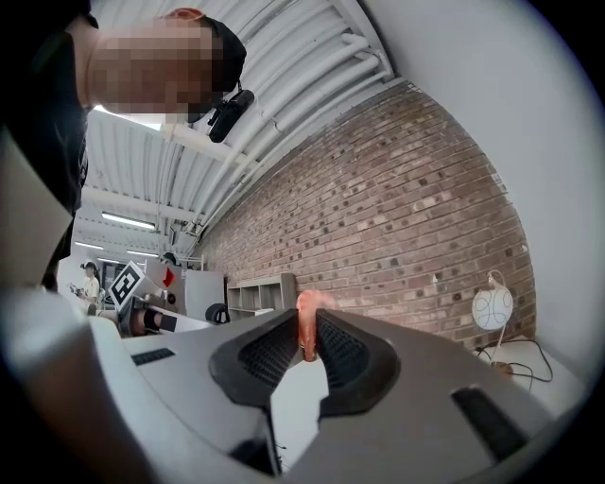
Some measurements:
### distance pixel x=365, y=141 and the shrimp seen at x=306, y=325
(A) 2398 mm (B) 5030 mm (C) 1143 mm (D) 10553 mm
(C)

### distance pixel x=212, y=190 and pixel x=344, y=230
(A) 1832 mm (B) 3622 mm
(A)

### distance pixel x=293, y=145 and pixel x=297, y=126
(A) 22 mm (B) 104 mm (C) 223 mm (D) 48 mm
(C)

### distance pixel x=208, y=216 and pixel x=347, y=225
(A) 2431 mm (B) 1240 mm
(A)

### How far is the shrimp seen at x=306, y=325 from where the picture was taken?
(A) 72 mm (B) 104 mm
(B)

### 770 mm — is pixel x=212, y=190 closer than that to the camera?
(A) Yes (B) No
(B)

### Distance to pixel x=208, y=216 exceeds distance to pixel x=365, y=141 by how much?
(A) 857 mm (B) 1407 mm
(B)

